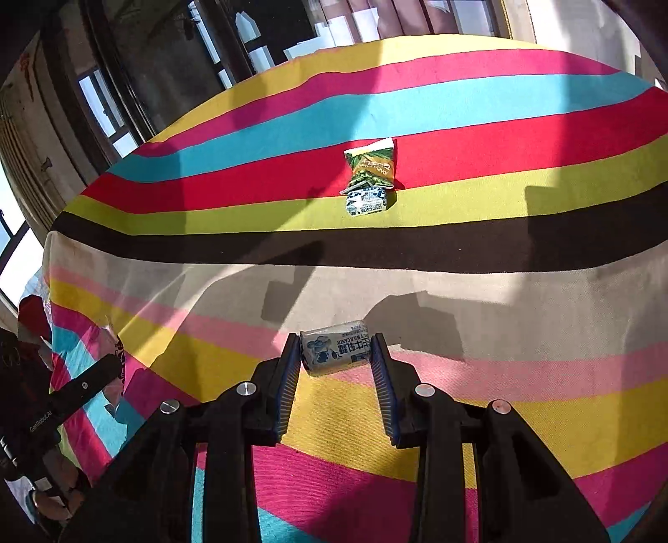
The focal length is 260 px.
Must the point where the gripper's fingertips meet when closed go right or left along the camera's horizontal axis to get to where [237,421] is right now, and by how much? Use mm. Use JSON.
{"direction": "left", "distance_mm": 28}

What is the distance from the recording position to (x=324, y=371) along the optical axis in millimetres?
114

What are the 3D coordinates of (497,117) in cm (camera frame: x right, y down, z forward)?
(16.2, -16.0, 18.0)

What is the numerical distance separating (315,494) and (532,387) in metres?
0.126

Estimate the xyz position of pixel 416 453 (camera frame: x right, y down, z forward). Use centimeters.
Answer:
(3.9, 8.5, 9.8)

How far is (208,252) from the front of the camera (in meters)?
0.277

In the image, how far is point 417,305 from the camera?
0.155 metres

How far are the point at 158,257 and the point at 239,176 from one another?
0.171 meters

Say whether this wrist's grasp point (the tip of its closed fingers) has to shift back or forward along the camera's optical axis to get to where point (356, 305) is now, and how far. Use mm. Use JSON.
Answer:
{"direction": "forward", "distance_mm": 40}

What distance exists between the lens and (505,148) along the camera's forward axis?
0.565ft

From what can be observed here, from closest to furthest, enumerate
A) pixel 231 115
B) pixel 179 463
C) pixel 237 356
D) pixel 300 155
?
pixel 179 463 < pixel 237 356 < pixel 300 155 < pixel 231 115

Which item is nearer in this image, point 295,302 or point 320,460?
point 320,460

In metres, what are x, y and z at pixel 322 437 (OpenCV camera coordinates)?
(-0.007, 0.085, 0.117)

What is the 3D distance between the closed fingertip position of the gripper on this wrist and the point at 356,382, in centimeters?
2.5

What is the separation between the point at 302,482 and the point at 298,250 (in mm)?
182

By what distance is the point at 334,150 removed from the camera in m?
0.269

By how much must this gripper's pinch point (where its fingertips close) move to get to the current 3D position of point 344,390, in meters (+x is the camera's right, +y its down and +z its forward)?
(0.004, 0.026, 0.004)

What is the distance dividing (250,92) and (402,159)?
0.271 metres

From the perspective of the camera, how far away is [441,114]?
0.212m

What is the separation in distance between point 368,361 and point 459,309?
0.226 ft

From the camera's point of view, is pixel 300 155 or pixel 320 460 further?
pixel 300 155

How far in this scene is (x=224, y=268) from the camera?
9.68 inches

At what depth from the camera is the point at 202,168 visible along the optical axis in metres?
0.355

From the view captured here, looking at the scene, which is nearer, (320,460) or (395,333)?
(320,460)

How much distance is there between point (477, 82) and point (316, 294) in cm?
27.7

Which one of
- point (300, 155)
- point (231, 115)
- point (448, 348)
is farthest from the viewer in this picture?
point (231, 115)

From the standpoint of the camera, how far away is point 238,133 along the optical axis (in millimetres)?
329
